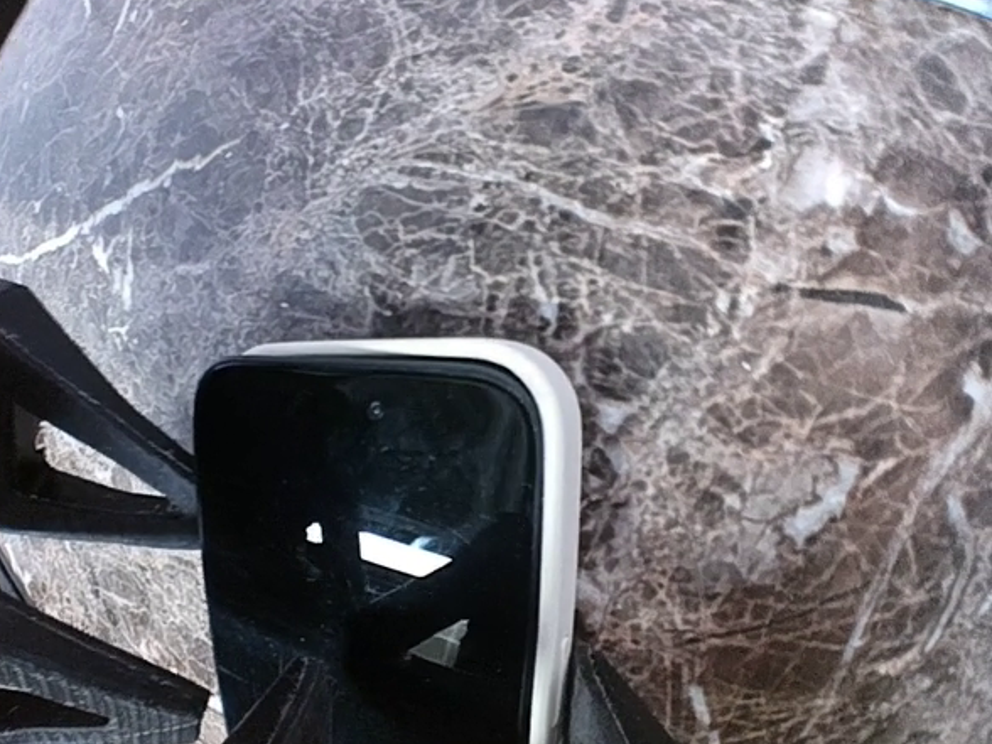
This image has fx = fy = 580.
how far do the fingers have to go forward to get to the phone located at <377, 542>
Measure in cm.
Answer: 1.1 cm
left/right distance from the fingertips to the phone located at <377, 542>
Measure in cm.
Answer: 1.2 cm to the left
